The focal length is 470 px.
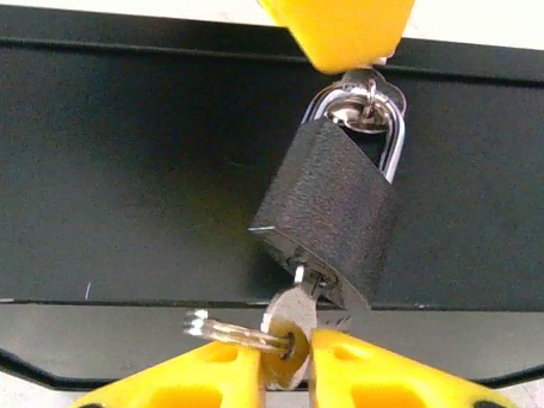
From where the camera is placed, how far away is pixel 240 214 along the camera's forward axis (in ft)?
0.372

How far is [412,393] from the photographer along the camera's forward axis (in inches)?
2.83

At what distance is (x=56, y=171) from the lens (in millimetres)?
116

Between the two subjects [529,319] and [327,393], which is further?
[529,319]

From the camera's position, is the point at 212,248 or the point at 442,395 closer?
the point at 442,395

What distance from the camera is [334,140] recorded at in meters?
0.096

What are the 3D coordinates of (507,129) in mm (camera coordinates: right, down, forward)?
(68, -22, 132)

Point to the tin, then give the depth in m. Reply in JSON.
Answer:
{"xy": [82, 165], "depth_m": 0.117}

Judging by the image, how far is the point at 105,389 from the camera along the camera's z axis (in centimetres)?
7.1

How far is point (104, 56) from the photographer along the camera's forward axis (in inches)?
5.16

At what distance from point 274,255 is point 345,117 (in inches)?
2.02

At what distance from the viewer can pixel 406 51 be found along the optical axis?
0.456ft

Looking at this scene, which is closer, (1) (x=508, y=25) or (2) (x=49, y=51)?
(2) (x=49, y=51)

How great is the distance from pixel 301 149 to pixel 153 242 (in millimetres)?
42

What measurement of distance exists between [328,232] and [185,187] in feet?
0.138

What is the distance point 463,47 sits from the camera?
14.3 centimetres

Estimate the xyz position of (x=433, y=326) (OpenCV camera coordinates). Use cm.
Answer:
(4.0, 3.0, 11.8)

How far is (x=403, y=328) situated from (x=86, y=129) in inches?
3.78
